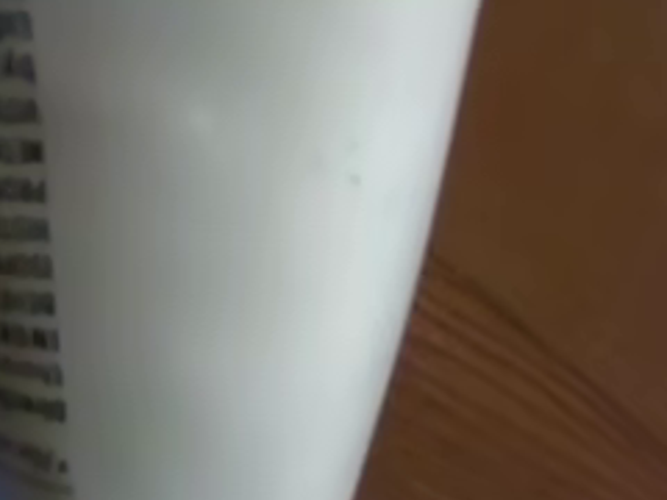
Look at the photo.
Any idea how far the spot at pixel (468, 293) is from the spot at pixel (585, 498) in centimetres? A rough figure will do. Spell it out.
twelve centimetres

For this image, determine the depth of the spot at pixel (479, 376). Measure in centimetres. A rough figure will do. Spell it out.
thirty-five centimetres

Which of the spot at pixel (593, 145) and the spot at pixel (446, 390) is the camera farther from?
the spot at pixel (446, 390)

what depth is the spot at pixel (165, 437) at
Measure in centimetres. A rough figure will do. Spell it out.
seven centimetres

